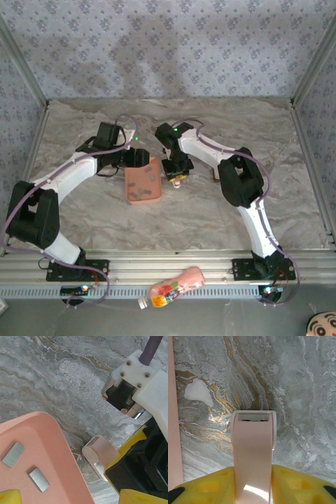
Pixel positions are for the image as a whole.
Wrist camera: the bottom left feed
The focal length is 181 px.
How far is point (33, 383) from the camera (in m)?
0.220
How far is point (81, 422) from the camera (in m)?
0.248
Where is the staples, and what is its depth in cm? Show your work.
Pixel: (39, 479)
Endpoints: (32, 470), (46, 489)
Apparent span = √((46 - 32)² + (489 - 470)²) = 24 px
Physical span ≈ 2.7 cm
Depth = focal length × physical span / apparent span = 181 × 2.7 / 24 = 20.4 cm
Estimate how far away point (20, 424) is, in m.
0.193
